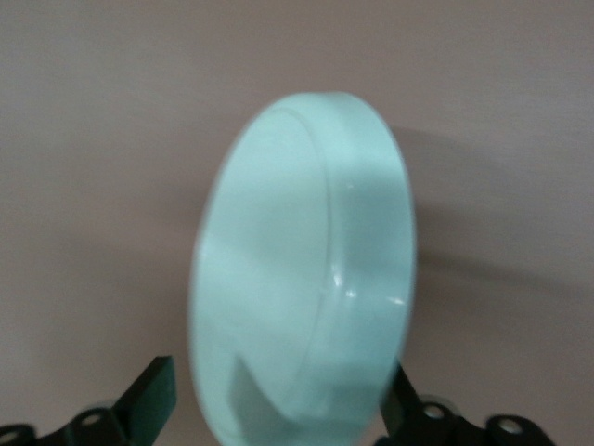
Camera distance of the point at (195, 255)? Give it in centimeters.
28.1 cm
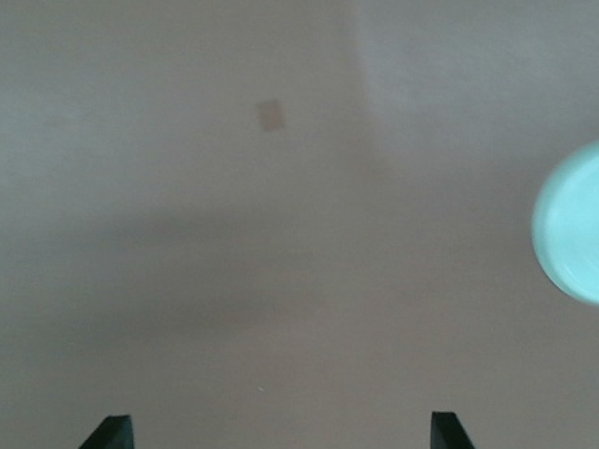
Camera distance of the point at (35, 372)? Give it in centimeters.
58.3 cm
